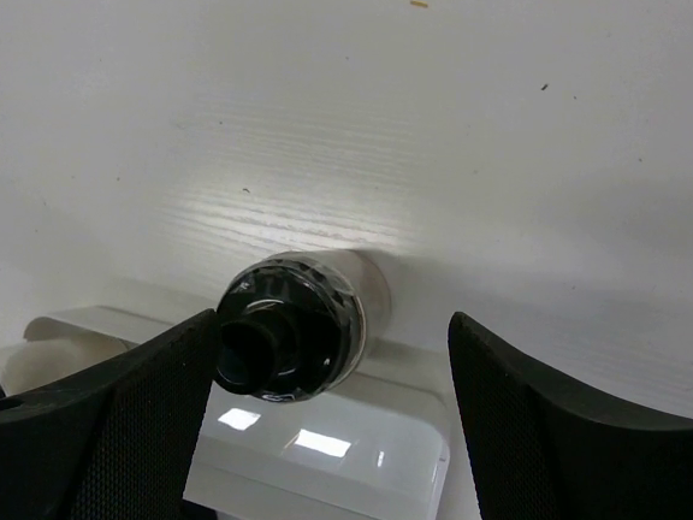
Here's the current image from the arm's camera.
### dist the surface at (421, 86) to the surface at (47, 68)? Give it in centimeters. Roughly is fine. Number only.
27

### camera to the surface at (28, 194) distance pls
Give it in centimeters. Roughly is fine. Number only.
34

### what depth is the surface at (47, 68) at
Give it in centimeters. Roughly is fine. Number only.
34

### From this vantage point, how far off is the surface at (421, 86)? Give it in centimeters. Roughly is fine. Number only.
27

